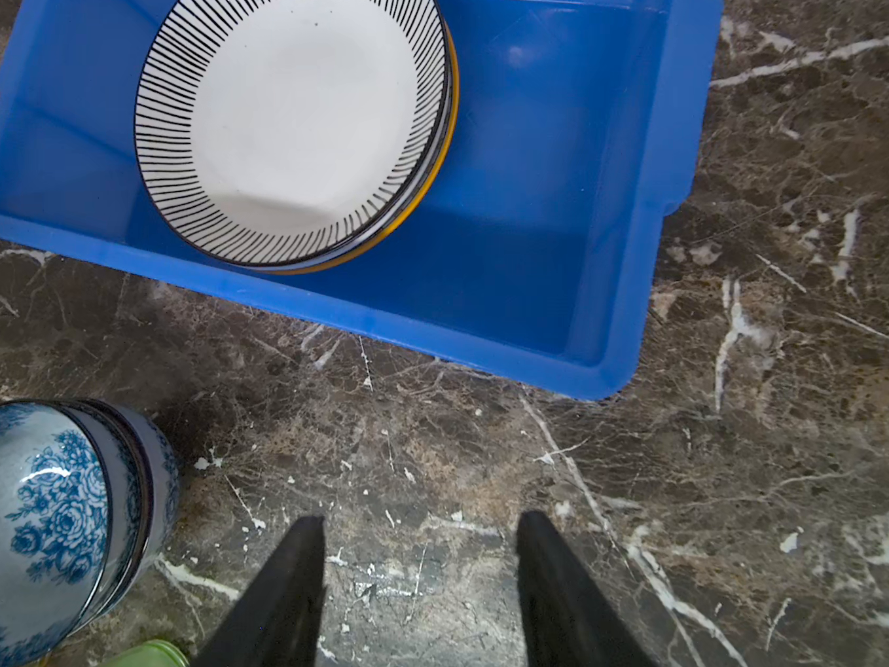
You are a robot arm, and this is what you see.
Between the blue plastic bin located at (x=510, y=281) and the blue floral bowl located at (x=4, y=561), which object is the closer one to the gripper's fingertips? The blue plastic bin
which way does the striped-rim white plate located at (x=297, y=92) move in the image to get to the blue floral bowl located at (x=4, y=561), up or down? Down
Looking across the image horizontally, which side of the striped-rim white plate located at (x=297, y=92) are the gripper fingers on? Right
